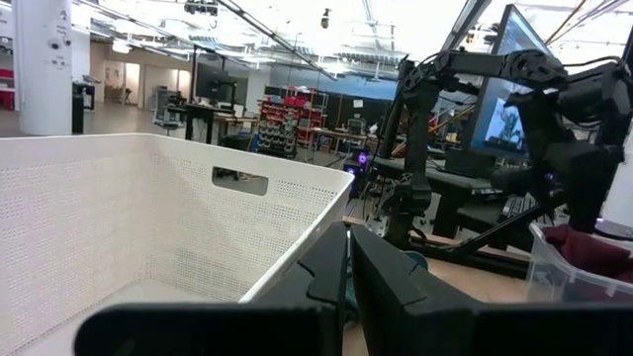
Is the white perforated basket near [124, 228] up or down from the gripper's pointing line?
down

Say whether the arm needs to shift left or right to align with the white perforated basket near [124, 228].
left

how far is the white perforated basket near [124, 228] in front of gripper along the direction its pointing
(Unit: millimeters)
258

